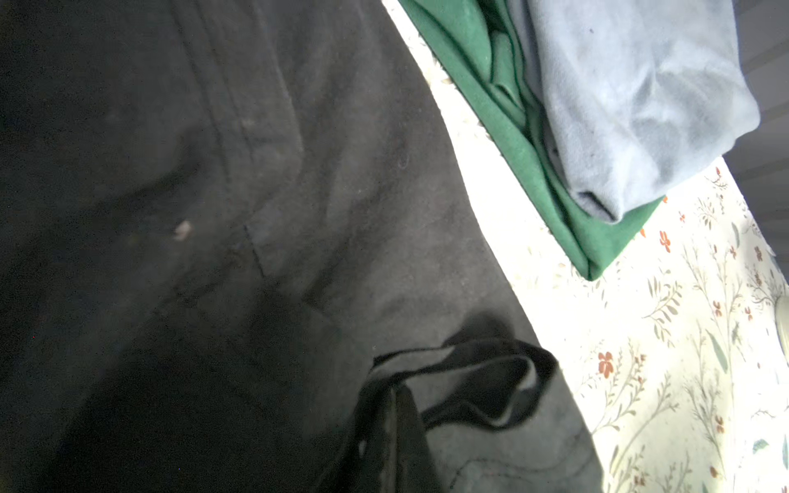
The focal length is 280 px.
Question: How far is the black cloth at (242, 240) laterally from where the fingertips are?
Answer: 0.045 meters left.

Question: Find the depth of the black cloth at (242, 240).
Answer: Approx. 0.085 meters.

Question: wrist view, fingers at the black cloth at (242, 240), up or down?
Answer: Up.

